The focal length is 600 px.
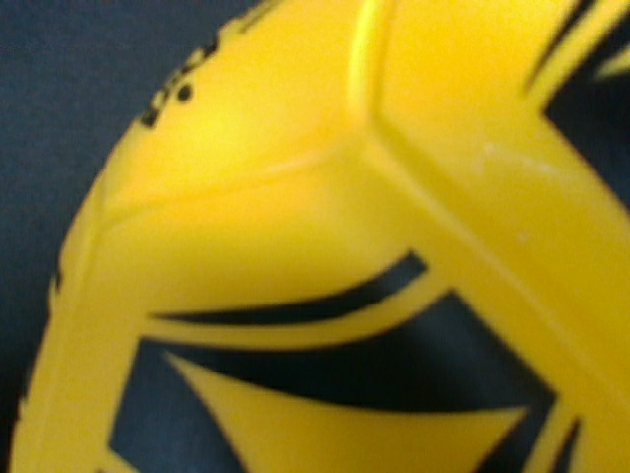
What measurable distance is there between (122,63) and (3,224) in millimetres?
74

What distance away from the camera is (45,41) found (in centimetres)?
22.3

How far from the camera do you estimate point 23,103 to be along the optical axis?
22.4 cm

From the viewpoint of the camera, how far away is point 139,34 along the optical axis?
0.731ft

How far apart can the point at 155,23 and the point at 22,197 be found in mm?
81

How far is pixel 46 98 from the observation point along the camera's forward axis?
224 millimetres

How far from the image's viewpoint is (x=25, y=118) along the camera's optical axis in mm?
224

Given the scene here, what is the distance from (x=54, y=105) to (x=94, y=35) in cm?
3.0

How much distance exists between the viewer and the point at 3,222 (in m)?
0.224

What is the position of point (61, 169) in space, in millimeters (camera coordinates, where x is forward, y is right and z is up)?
(224, -94, 25)

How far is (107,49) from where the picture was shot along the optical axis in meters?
0.223

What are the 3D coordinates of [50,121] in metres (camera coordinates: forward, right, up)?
(0.224, -0.098, 0.043)

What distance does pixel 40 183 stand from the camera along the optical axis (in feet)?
0.734

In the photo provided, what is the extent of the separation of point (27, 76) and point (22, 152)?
0.028 metres

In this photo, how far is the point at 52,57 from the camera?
224 mm

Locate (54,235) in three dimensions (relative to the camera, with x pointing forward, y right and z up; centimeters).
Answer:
(22.4, -9.7, 0.1)
